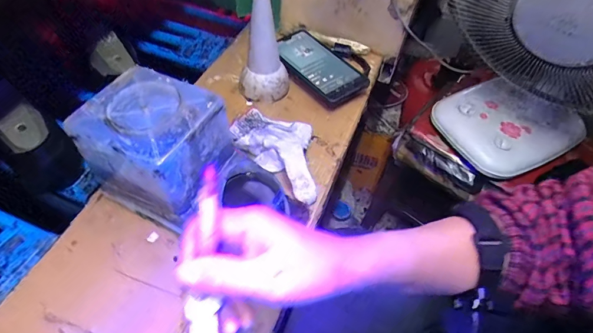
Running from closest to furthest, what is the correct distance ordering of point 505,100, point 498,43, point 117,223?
point 117,223
point 498,43
point 505,100

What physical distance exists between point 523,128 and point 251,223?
655mm

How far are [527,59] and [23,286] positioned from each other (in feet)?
2.210

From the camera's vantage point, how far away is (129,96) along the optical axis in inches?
13.48

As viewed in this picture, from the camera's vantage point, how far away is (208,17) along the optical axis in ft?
2.325

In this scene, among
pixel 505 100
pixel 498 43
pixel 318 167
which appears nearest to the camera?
pixel 318 167

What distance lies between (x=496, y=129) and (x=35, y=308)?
740mm

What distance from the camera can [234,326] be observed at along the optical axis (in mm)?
231

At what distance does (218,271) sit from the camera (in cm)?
21.3

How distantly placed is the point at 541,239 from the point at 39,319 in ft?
1.404

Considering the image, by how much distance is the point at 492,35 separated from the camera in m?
0.560

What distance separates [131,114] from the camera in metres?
0.328

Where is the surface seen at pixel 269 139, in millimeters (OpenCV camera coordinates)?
(-32, -32, 434)

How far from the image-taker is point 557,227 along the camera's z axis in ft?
0.923

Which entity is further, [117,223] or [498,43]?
[498,43]

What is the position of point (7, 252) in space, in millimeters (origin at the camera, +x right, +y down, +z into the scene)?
(-311, 92, 393)

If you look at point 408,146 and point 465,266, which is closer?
point 465,266

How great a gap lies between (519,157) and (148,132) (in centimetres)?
63.3

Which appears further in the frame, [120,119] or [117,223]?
[117,223]

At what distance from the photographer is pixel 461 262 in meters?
0.281

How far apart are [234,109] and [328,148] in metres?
0.143

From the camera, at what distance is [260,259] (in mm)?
222

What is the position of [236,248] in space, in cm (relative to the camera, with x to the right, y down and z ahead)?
(-3.8, 5.2, 23.2)
